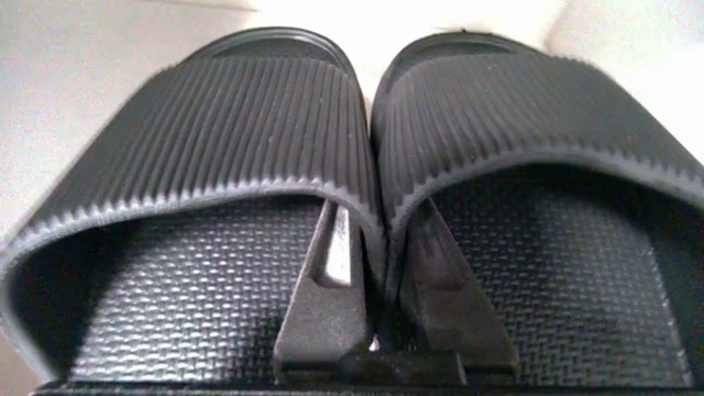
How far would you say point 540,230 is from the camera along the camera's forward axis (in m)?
0.126

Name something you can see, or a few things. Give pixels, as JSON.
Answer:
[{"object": "black slippers", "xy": [363, 165]}]

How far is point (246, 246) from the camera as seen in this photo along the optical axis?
12.1 centimetres

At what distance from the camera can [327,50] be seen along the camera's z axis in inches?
6.63

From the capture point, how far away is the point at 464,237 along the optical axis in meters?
0.127

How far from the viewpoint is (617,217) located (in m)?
0.127

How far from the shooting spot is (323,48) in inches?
6.64
